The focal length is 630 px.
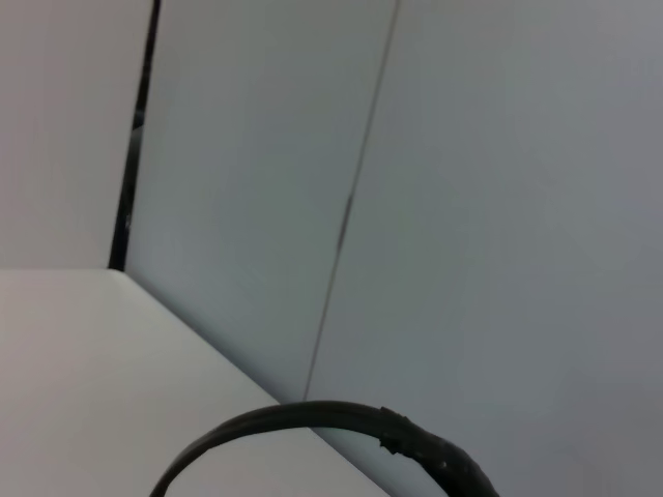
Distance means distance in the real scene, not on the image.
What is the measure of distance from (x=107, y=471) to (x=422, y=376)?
23.0cm

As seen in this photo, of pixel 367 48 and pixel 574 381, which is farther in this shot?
pixel 367 48

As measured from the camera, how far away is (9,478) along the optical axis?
0.407 meters

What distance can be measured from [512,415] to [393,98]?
0.789ft

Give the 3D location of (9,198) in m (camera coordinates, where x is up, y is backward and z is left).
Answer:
(0.059, -0.728, 0.378)

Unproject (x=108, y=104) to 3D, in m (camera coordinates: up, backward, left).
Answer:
(0.177, -0.766, 0.279)

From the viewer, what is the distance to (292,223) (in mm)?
566

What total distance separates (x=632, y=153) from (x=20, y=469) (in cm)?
42.7

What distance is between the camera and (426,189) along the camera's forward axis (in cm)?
45.0

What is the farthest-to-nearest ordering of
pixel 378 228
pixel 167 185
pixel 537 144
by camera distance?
pixel 167 185 → pixel 378 228 → pixel 537 144

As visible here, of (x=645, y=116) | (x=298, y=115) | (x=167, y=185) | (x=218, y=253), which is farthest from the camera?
(x=167, y=185)

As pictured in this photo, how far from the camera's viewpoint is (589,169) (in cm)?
36.2

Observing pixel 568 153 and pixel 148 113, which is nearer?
pixel 568 153

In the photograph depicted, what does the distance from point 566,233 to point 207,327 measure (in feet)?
1.388

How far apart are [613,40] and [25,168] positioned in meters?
0.637

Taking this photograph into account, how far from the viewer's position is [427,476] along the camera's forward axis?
1.517 feet

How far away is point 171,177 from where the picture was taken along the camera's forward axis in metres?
0.735

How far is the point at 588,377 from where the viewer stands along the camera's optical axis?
0.368 metres

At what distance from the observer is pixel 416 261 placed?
18.10 inches

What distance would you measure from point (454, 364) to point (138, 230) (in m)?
0.504

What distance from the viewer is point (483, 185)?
16.35 inches

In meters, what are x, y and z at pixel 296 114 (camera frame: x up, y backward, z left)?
(0.120, -0.557, 0.037)

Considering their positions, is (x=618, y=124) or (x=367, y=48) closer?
(x=618, y=124)
